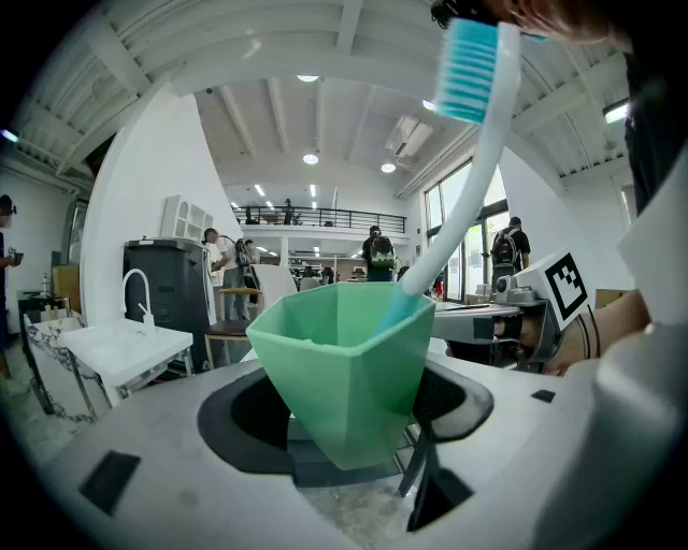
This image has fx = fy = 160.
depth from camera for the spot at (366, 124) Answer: about 13.4 feet
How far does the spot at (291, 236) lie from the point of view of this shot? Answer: about 19.3 feet
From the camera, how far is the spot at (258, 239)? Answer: about 19.3 feet
